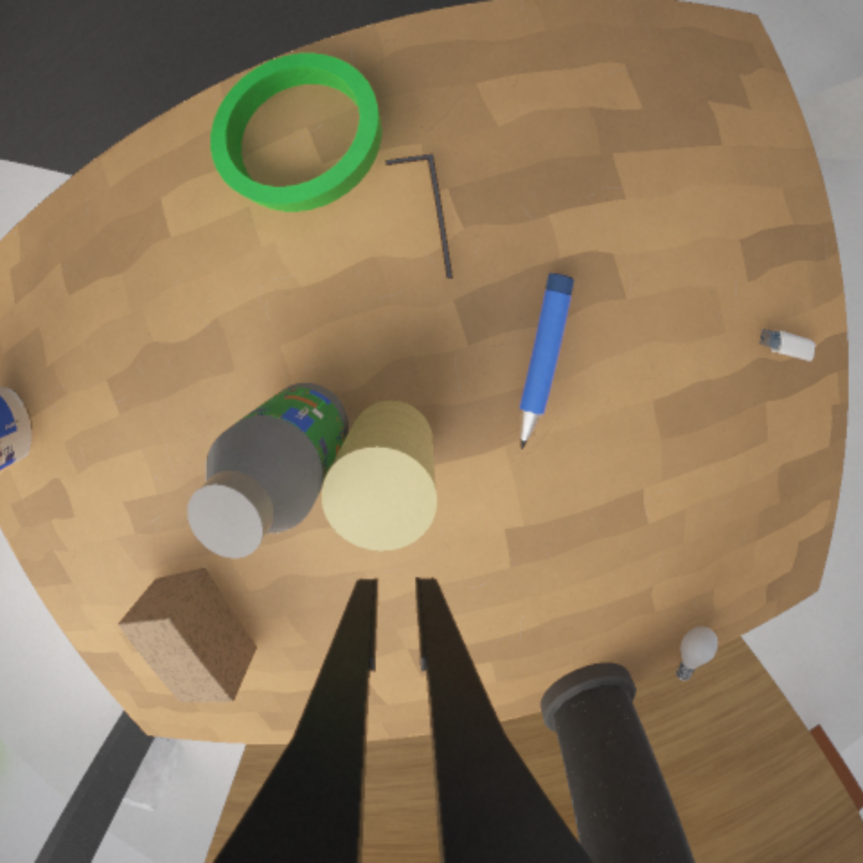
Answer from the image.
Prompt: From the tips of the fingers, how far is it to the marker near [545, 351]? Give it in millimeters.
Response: approximately 159 millimeters

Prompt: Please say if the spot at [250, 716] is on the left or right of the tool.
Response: left

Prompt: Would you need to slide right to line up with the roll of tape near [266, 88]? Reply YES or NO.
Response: NO

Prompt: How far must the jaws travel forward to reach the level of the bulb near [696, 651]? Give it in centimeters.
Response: approximately 9.5 centimeters

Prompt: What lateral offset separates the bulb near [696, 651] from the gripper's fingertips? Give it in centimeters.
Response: right: 25.6 centimeters

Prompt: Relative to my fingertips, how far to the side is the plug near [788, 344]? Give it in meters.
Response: right: 0.275 meters

